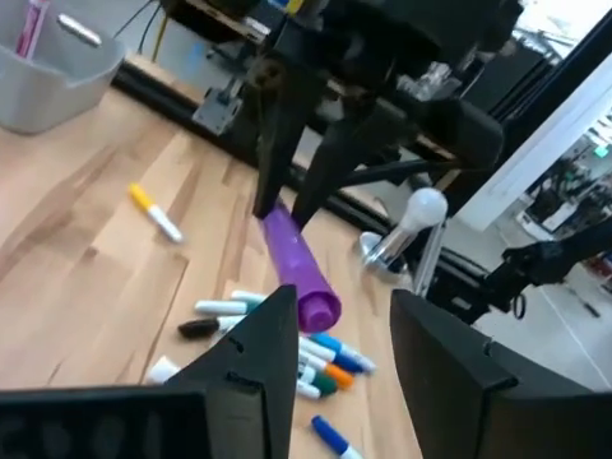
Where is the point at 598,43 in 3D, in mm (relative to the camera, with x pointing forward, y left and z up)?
(574, -413, 262)

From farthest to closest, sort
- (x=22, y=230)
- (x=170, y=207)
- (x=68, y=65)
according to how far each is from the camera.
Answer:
(x=68, y=65)
(x=170, y=207)
(x=22, y=230)

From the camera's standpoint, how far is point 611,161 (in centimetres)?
444.7

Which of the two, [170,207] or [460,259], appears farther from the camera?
[460,259]

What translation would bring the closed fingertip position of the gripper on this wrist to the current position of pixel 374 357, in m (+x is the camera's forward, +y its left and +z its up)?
(0.382, -0.070, -0.133)

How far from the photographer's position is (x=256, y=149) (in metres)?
0.679

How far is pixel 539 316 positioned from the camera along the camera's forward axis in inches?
146.48

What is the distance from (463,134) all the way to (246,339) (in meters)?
0.181

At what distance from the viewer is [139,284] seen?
1.225 feet

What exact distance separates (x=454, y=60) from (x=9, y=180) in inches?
15.46

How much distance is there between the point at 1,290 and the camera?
0.298m

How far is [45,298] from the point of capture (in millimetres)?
312

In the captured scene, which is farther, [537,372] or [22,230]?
[22,230]

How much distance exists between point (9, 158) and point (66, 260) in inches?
5.21

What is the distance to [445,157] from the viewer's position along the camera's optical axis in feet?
0.809

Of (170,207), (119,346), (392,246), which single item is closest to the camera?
(119,346)

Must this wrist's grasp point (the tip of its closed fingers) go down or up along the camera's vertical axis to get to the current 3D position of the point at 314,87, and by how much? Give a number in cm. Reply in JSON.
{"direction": "up", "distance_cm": 8.5}

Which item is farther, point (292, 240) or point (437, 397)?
point (292, 240)

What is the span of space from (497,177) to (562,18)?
165.6 centimetres

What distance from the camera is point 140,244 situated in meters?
0.411

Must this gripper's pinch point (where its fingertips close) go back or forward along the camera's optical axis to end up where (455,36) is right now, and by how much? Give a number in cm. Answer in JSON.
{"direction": "forward", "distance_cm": 4.4}

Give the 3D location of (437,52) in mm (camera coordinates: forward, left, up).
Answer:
(159, -51, 68)

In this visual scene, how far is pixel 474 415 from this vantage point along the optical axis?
63 mm

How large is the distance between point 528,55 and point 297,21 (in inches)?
156.67

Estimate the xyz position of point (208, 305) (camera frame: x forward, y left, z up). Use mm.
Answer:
(393, 93, -72)

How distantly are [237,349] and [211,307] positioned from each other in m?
0.335

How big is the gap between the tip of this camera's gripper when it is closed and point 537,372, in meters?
0.052
